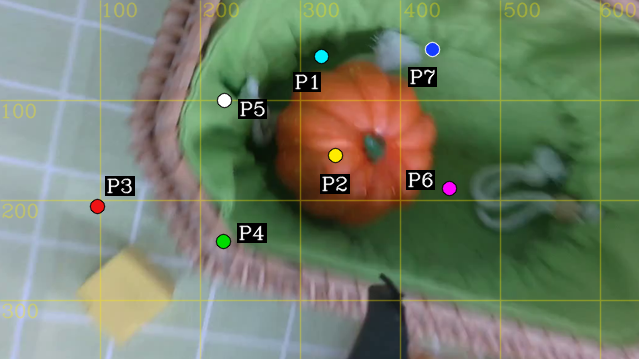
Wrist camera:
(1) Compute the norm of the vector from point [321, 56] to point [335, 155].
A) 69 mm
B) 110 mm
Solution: A
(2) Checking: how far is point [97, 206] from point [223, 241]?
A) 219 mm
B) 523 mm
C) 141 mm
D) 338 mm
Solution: C
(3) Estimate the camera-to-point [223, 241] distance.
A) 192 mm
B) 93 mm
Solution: A
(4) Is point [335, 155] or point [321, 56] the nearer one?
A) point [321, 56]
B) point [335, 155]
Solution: B
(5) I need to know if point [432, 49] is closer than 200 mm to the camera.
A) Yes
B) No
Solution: B
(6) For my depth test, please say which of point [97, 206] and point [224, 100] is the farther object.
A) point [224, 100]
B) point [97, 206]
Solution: B
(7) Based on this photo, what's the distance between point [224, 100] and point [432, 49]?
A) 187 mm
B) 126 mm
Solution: B
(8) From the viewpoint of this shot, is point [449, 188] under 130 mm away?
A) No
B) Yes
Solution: A
